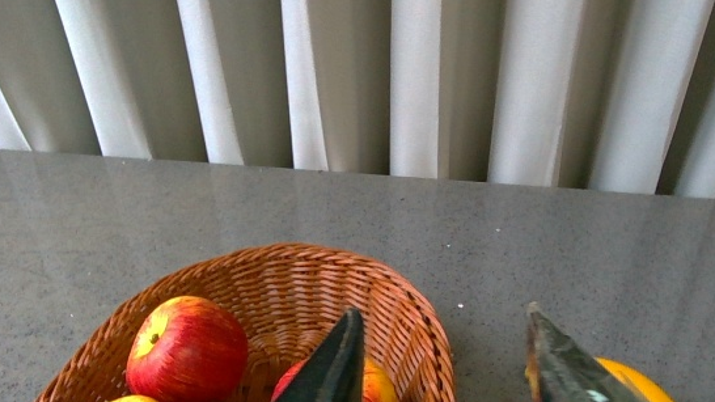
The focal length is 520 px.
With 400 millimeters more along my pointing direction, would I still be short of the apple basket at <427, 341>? No.
